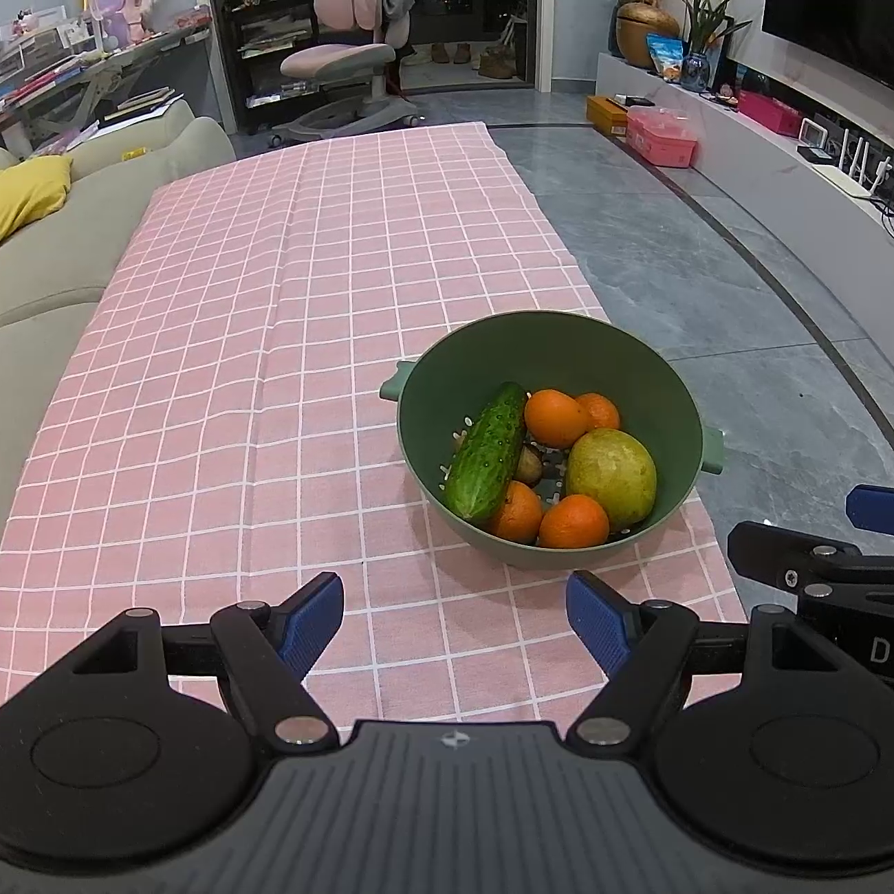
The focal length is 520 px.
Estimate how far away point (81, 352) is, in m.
0.50
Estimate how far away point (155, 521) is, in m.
0.36
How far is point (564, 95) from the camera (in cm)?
225.0
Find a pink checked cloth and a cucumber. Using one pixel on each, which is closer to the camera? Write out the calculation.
Pink checked cloth: at (216, 454), depth ≈ 39.9 cm
Cucumber: at (484, 467), depth ≈ 29.1 cm
Comparison: 29.1 < 39.9
Closer: cucumber
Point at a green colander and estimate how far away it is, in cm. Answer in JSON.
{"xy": [538, 349], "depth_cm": 38.4}
